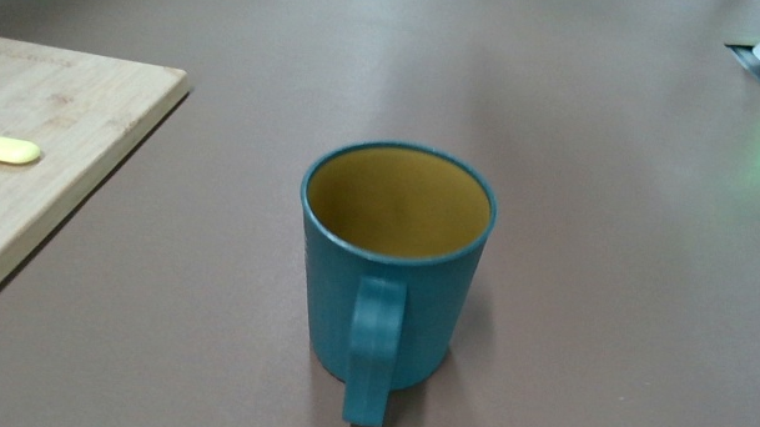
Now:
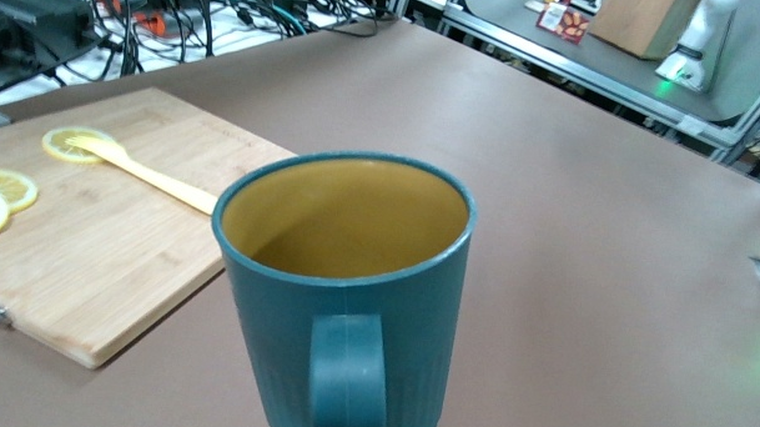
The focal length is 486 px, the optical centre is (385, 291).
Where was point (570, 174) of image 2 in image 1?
[498, 6]
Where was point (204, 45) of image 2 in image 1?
out of view
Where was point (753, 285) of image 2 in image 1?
[736, 74]
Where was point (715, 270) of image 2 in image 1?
[689, 69]
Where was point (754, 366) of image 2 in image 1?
[758, 163]
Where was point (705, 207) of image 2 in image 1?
[663, 5]
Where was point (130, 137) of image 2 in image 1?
out of view
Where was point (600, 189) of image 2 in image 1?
[537, 14]
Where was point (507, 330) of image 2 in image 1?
hidden
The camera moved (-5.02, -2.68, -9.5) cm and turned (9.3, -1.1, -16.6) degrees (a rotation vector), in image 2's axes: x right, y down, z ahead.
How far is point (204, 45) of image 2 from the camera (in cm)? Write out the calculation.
In image 1: out of view, so can't triangulate
Estimated depth ≈ 73.3 cm
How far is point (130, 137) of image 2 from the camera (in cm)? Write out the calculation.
In image 1: out of view, so can't triangulate
Estimated depth ≈ 46.4 cm
